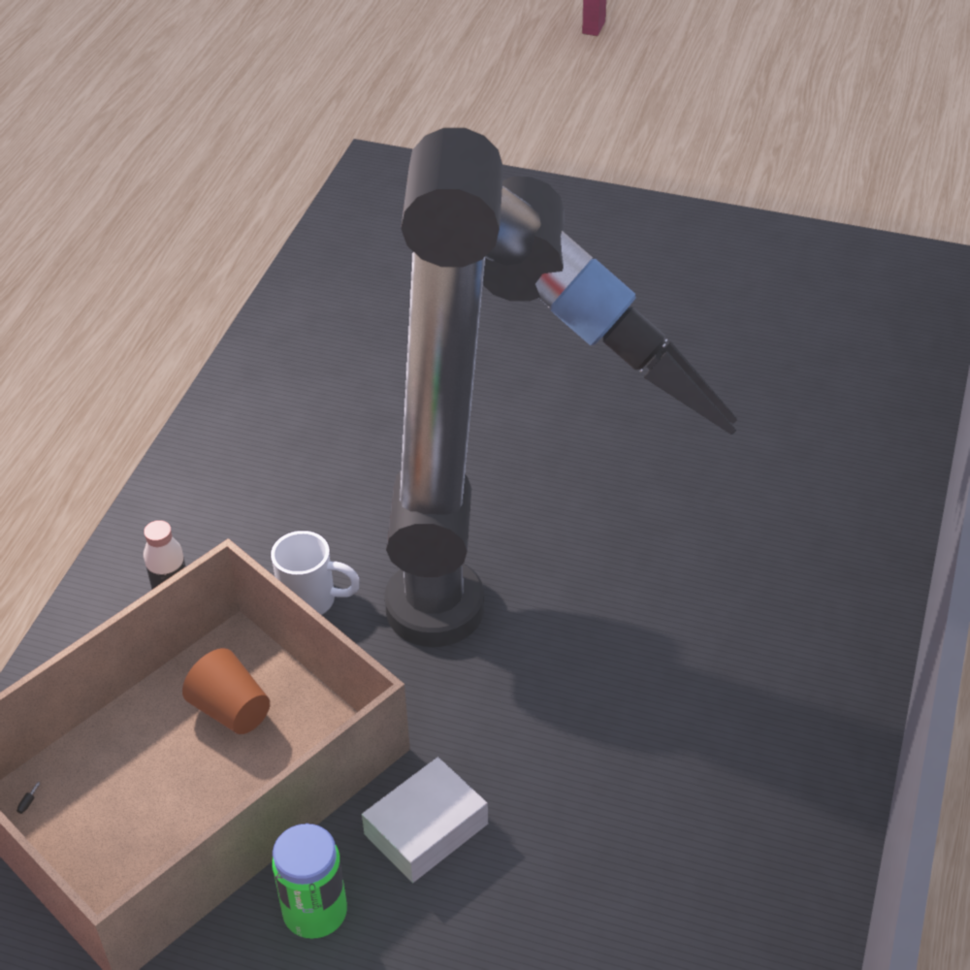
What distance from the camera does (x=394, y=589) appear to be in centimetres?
194.9

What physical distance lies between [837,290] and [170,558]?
41.82 inches

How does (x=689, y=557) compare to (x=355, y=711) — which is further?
(x=689, y=557)

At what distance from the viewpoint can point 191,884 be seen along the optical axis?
64.52 inches

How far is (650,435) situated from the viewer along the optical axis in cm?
217.4

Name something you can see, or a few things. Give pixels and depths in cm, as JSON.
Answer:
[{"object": "mug", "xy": [310, 569], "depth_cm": 190.9}, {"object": "cup", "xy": [226, 692], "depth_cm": 180.5}]

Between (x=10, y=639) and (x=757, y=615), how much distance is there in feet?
4.53

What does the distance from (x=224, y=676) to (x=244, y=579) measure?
0.14 m

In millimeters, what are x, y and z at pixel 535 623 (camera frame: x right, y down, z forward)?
(61, 165, 1954)

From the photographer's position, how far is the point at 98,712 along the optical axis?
187.0 centimetres

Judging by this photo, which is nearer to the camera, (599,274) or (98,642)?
(599,274)

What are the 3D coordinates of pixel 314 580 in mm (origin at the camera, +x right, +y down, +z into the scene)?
(-200, 112, 1921)

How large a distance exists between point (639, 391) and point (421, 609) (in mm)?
505

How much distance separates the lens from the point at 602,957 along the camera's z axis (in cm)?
164.9

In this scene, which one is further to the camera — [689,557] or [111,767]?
[689,557]

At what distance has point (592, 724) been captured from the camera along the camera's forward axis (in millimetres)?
1850

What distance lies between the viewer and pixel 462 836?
5.686 feet

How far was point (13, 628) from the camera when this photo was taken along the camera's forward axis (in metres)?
2.77
